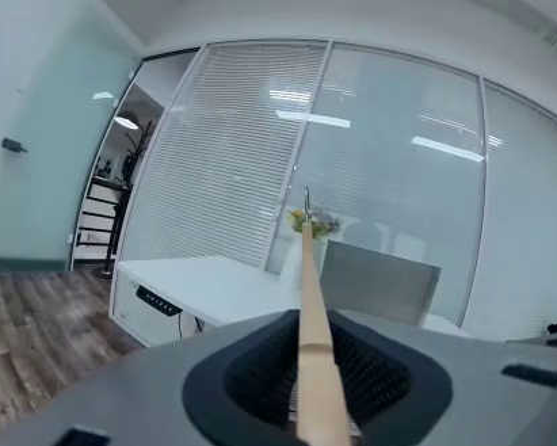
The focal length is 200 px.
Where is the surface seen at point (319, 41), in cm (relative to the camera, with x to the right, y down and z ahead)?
(24.8, -132.0, 115.1)

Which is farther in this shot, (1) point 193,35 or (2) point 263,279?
(1) point 193,35

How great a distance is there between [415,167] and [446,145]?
0.263 m

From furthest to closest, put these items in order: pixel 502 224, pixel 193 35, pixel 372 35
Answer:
pixel 193 35 > pixel 372 35 > pixel 502 224

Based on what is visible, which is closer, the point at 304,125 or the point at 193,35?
the point at 304,125

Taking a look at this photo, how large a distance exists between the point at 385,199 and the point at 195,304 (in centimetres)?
92.4

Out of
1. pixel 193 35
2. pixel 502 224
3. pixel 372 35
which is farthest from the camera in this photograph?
pixel 193 35

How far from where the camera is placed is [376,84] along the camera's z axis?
101.5cm

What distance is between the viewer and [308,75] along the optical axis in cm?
114.5

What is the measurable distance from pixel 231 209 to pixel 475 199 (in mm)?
1364

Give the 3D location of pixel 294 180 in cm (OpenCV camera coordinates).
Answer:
(8.3, -22.3, 106.5)

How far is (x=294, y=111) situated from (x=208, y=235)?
2.897ft

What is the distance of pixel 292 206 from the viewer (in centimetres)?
105.0

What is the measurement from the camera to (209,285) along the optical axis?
627mm

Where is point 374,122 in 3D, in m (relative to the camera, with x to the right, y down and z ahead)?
(0.530, -0.571, 0.991)

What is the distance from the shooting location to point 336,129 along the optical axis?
1041mm

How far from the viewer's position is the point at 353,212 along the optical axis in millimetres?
970

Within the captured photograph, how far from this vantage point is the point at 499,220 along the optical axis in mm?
741

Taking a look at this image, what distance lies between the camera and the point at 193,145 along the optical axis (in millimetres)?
1281

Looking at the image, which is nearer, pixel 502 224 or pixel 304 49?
pixel 502 224

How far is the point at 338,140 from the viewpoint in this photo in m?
1.032

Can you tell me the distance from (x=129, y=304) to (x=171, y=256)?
55.0cm

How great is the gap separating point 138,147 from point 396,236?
8.063ft
